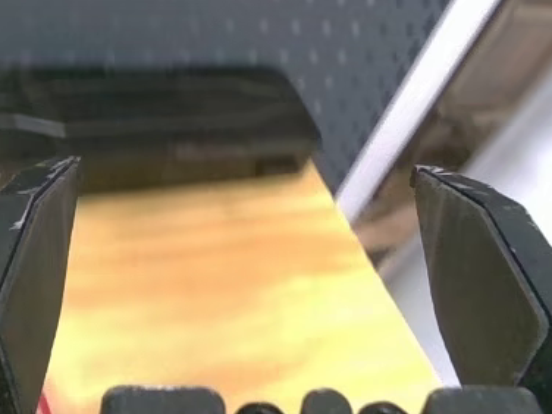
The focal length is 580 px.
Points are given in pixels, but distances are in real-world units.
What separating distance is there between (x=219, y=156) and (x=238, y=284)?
75 millimetres

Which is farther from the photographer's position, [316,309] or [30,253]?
[316,309]

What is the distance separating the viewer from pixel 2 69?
1.001 ft

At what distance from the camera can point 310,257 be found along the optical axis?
1.090 feet

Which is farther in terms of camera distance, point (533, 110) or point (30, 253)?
point (533, 110)

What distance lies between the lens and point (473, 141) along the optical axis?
1.267 metres

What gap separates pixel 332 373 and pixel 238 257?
74 mm

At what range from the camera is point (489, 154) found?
610 mm

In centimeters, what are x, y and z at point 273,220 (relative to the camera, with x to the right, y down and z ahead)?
(-0.2, 0.8, 34.1)

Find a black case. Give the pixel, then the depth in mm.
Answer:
(135, 126), 307 mm

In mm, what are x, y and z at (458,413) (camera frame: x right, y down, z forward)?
(19, 21, 66)

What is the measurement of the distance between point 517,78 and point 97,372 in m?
1.075

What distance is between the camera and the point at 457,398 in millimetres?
68

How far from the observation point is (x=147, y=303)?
0.279m

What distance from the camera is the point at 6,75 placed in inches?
11.90

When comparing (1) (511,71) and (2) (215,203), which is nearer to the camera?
(2) (215,203)

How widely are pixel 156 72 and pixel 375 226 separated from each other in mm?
846

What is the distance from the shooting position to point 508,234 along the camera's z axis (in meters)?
0.099
